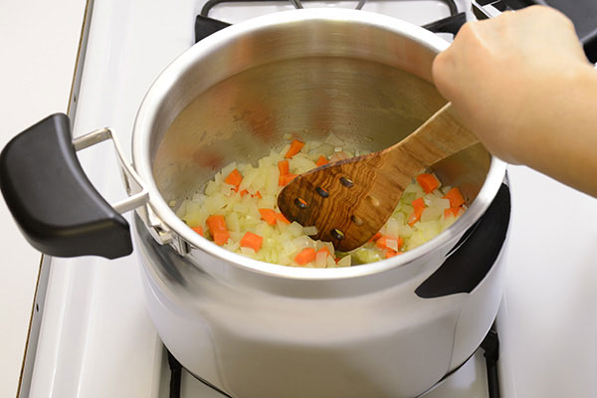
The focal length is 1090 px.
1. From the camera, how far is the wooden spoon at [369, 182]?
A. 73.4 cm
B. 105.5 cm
A
